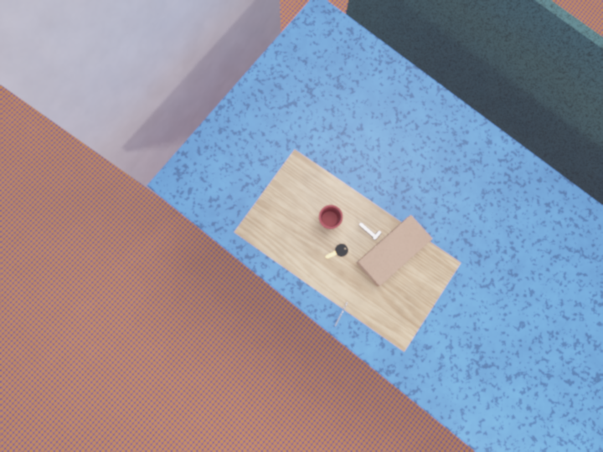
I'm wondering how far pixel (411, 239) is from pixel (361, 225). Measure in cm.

10 cm

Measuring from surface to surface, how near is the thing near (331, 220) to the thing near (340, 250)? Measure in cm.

3 cm

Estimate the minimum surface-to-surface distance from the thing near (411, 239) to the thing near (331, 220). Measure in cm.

7 cm

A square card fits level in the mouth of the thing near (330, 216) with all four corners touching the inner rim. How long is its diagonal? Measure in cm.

4 cm

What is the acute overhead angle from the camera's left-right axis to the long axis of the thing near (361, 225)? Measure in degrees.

41 deg

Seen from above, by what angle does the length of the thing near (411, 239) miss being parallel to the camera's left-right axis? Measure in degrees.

41 deg

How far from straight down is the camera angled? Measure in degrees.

8 deg

